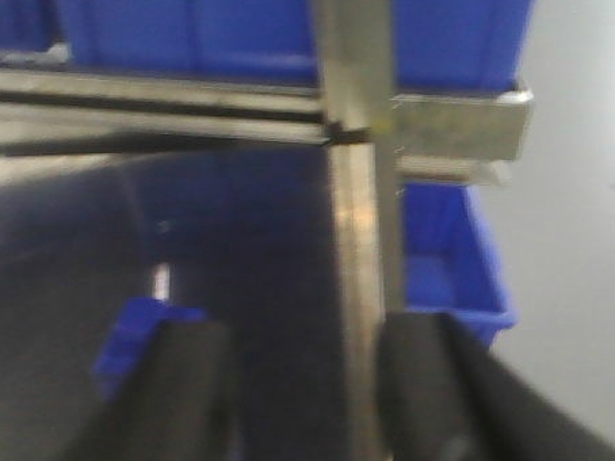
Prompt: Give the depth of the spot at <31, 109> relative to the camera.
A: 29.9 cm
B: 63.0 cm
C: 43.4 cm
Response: B

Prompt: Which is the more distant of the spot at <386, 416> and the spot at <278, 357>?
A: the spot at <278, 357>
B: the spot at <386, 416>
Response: A

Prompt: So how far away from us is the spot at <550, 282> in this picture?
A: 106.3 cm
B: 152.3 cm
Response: B

